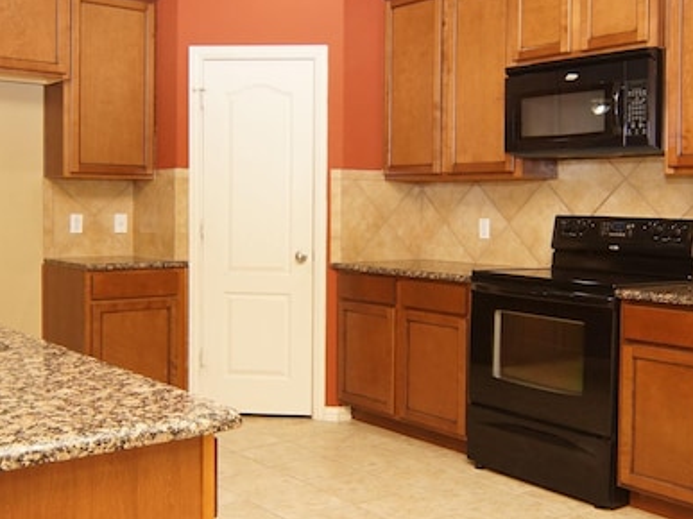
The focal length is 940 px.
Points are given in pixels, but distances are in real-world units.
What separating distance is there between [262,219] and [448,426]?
1.56 meters

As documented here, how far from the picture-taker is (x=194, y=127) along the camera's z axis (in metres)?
5.10

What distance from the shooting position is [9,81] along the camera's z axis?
5.12 meters

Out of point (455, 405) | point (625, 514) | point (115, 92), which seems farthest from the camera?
point (115, 92)

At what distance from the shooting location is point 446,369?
173 inches

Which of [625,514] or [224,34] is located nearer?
[625,514]

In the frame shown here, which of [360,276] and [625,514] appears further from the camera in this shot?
[360,276]

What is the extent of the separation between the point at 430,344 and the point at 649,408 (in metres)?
1.26

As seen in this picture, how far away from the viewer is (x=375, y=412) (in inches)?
192

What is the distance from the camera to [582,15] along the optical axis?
13.1 ft

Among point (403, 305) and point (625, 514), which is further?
point (403, 305)

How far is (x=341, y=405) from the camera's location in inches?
200

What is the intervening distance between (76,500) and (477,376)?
3.06m

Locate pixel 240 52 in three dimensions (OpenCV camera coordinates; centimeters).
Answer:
(-56, -110, 508)

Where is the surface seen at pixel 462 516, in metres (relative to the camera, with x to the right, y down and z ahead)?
(0.44, 0.97, 3.50)

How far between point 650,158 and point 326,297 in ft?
6.08

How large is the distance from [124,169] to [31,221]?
1.96ft

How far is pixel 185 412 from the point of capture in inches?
53.0

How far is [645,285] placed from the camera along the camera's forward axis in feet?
11.9

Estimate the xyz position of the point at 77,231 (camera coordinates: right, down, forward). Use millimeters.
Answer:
(-1525, -155, 5377)

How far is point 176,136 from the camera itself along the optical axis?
512 centimetres

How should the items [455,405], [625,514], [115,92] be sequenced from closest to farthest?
[625,514]
[455,405]
[115,92]

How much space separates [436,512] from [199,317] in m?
2.06
